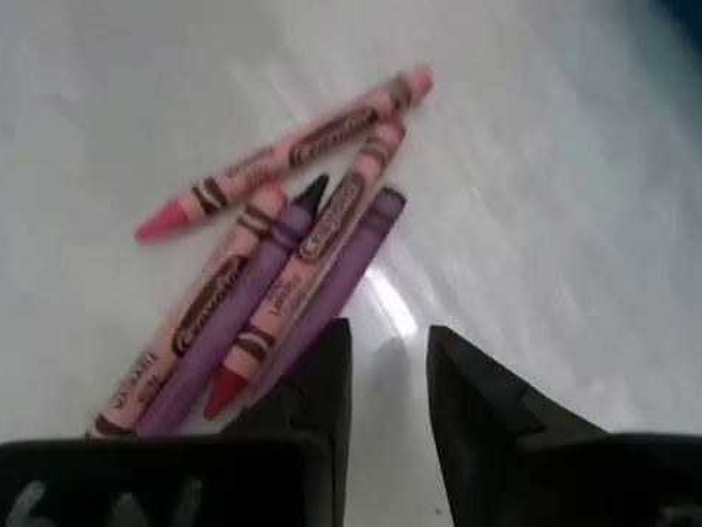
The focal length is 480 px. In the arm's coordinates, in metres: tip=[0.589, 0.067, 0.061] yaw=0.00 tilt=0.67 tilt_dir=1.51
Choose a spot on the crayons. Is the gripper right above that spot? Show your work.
Crayons: pixel (269, 293)
Going straight down, the gripper lands at: (380, 356)
Offset right in the image: about -0.030 m
Offset up in the image: about 0.016 m
Image right, in the arm's axes = (cos(yaw), sin(yaw)) = (cos(0.00), sin(0.00)) = (1.000, 0.000)
Image up, in the arm's axes = (-sin(yaw), cos(yaw)) = (0.000, 1.000)
Move = offset right * image right + offset up * image up = -0.030 * (1.000, 0.000) + 0.016 * (0.000, 1.000) = (-0.030, 0.016) m
Goal = tip + move = (0.589, 0.067) + (-0.030, 0.016) = (0.559, 0.083) m
Distance to move = sqrt((-0.030)^2 + 0.016^2) = 0.034 m
Lined up (within 0.02 m)? 0.034 >= 0.02, so no
